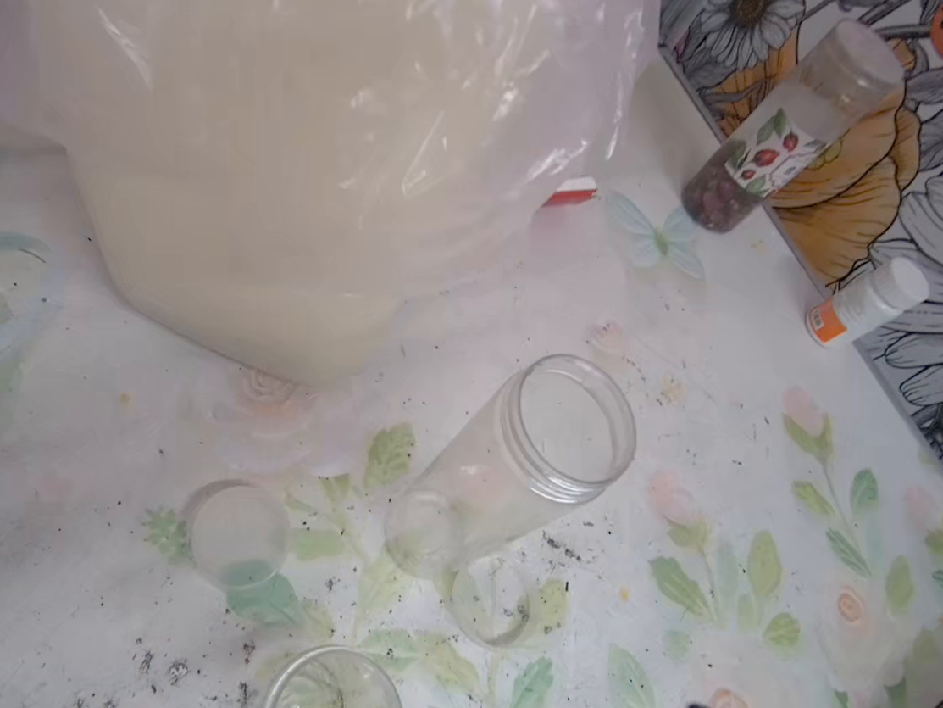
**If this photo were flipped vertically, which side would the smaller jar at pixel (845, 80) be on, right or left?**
right

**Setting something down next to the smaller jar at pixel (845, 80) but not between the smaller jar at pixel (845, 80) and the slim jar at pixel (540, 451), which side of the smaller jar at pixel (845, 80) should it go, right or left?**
right

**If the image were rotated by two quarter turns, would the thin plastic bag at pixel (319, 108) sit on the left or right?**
right

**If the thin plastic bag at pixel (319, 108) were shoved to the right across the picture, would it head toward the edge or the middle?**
the middle

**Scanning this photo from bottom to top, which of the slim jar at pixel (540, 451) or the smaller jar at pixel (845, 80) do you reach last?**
the smaller jar

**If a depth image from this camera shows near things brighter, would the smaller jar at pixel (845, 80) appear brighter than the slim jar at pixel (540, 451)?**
no

